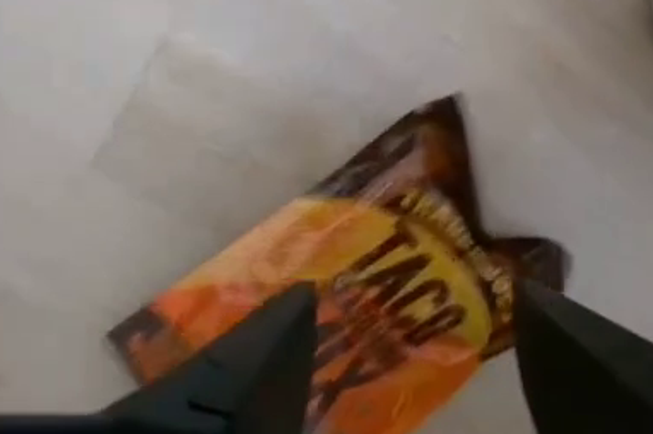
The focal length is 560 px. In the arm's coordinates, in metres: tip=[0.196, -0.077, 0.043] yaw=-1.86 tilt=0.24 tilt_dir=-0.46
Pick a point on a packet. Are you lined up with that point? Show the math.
Packet: at (380, 236)
Spot straight below the gripper: (398, 260)
Offset right in the image ≈ -0.004 m
Offset up in the image ≈ 0.006 m
Image right, in the arm's axes = (cos(yaw), sin(yaw)) = (cos(-1.86), sin(-1.86)) = (-0.285, -0.958)
Image up, in the arm's axes = (-sin(yaw), cos(yaw)) = (0.958, -0.285)
Move = offset right × image right + offset up × image up = -0.004 × (-0.285, -0.958) + 0.006 × (0.958, -0.285) = (0.007, 0.002) m
New position = tip + move = (0.196, -0.077) + (0.007, 0.002) = (0.203, -0.075) m
Length of the move = √(0.007² + 0.002²) = 0.007 m
Lined up (within 0.02 m)? 0.007 < 0.02, so yes
